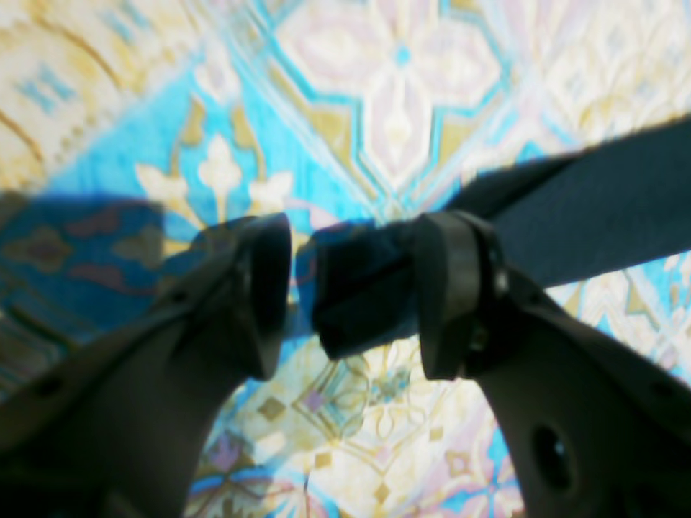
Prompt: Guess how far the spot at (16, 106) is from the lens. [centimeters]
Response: 10.7 centimeters

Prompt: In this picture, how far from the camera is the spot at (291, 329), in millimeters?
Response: 139 millimeters

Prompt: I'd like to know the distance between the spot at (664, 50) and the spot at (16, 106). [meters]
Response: 0.252 meters

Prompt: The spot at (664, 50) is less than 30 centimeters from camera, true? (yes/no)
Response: yes

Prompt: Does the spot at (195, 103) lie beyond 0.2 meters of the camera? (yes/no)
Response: no

